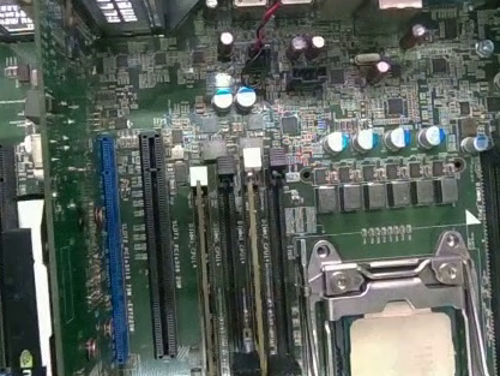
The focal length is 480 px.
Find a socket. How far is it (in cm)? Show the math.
Pixel: (398, 360)
Edges: (312, 341), (482, 332)
Size in pixels = √((482 - 312)² + (341 - 332)²) = 170 px
Physical size ≈ 7.2 cm
Distance from the camera = focal length × physical size / size in pixels = 480 × 7.2 / 170 = 20.3 cm
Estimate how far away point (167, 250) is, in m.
0.195
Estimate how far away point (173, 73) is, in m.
0.198
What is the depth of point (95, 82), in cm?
18.9
